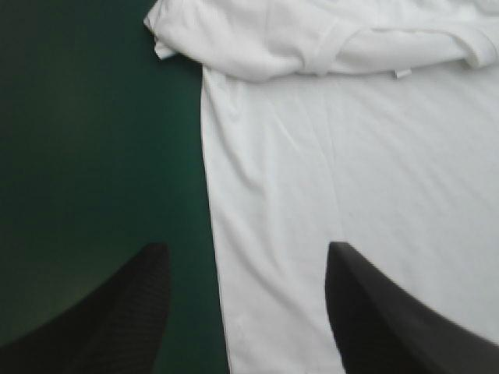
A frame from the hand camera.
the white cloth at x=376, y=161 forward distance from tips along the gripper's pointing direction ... 0.26 m
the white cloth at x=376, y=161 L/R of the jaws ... right
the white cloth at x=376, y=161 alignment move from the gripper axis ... 0.13 m right / 0.06 m down
